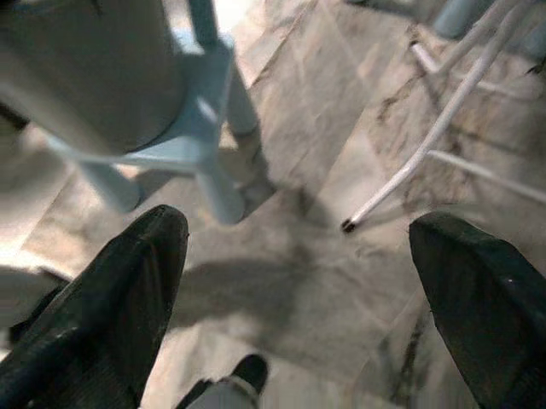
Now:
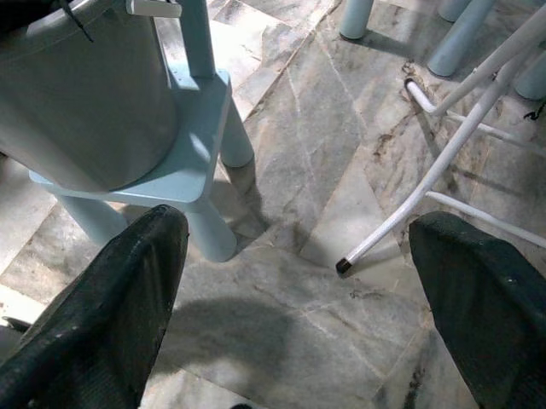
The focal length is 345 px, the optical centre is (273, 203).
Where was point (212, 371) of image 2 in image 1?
[226, 324]
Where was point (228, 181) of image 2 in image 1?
[235, 146]
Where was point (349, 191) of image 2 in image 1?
[353, 154]
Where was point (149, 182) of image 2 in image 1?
[160, 145]
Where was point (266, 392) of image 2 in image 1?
[276, 343]
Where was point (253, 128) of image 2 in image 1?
[258, 95]
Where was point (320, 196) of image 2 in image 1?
[325, 160]
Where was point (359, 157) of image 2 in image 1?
[363, 121]
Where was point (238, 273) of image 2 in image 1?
[247, 236]
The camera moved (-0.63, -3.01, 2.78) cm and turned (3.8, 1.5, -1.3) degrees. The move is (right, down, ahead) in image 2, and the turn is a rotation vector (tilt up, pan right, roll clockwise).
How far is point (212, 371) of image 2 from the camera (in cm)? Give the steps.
In image 1: (226, 324)
Lens distortion: small
With the camera's turn undone = (226, 324) rotated by (-3.8, -1.5, 1.3) degrees = (212, 350)
Disparity in y = 350 - 371 = -21 px
Pixels from centre = 350 - 203 = 147 px
Depth = (focal length · move down - pixels from centre · move ahead) / disparity = (345 · (-3.01) - 147 · 2.78) / (-21) = (-1038.45 - 408.66) / (-21) = -1447.11 / (-21) = 68.9 cm
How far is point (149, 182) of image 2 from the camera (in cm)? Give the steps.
In image 1: (160, 145)
Lens distortion: small
With the camera's turn undone = (160, 145) rotated by (-3.8, -1.5, 1.3) degrees = (152, 165)
Disparity in y = 165 - 182 = -17 px
Pixels from centre = 165 - 203 = -38 px
Depth = (focal length · move down - pixels from centre · move ahead) / disparity = (345 · (-3.01) - (-38) · 2.78) / (-17) = (-1038.45 - (-105.64)) / (-17) = -932.81 / (-17) = 54.9 cm
